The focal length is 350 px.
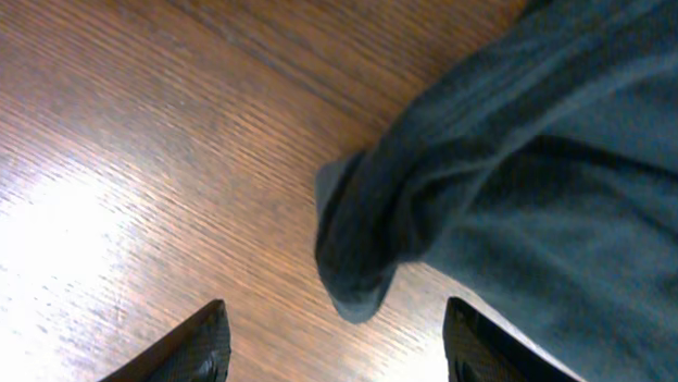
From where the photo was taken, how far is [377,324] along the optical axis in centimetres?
14.0

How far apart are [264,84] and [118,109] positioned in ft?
0.183

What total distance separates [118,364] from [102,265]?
45mm

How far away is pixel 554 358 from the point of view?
0.139m

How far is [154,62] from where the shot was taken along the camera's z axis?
126 millimetres

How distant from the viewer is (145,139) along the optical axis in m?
0.131

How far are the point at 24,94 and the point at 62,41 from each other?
0.083 ft

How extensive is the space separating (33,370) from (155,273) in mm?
76

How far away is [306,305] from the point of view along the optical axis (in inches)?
5.50

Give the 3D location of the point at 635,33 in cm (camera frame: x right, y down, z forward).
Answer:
(9.7, -5.1, 11.4)

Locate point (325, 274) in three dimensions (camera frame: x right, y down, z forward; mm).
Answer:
(-5, 32, 135)

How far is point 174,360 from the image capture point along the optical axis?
0.065m

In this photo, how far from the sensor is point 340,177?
0.423ft

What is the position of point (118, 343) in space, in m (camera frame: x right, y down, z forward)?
(-0.093, 0.064, 0.148)

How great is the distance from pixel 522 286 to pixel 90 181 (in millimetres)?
169

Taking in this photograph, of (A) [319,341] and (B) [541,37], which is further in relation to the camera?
(A) [319,341]

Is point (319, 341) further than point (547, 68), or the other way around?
point (319, 341)

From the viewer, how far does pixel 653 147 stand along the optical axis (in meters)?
0.120

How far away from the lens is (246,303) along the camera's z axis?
0.141 meters

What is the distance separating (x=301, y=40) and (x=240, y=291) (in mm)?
97
